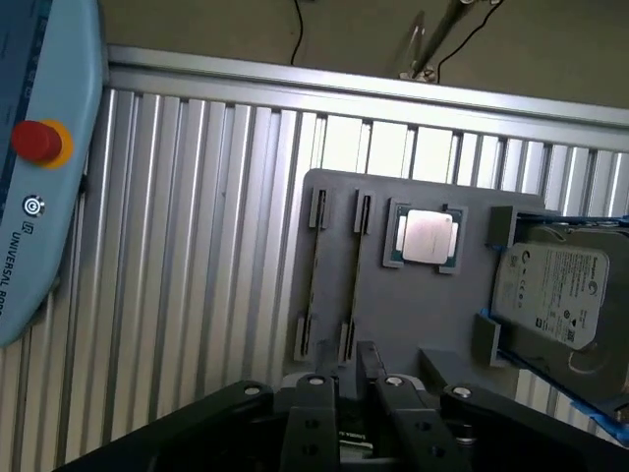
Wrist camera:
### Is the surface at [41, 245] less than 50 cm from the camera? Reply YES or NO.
YES

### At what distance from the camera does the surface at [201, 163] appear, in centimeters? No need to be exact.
~34 cm

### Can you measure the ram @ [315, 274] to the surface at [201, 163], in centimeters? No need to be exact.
~14 cm

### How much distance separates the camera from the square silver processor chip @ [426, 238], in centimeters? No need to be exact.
~32 cm

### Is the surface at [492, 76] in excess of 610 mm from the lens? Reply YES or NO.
YES

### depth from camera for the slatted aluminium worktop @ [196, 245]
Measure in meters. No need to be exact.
~0.34 m

